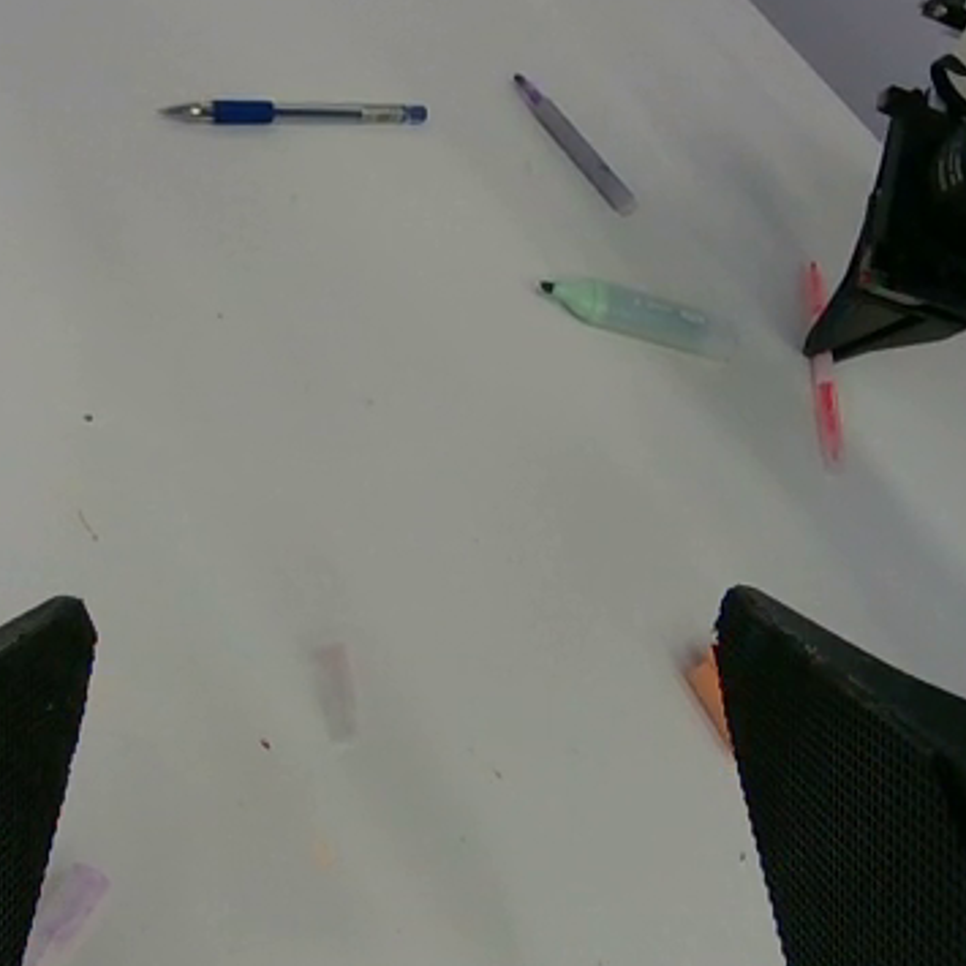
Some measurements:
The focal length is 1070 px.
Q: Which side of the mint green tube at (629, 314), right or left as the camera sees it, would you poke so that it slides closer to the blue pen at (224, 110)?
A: Right.
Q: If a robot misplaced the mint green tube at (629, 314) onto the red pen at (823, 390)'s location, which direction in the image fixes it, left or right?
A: Left.
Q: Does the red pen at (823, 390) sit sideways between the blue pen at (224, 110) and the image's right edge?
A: Yes.
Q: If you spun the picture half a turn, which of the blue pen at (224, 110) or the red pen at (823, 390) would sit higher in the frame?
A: The red pen.
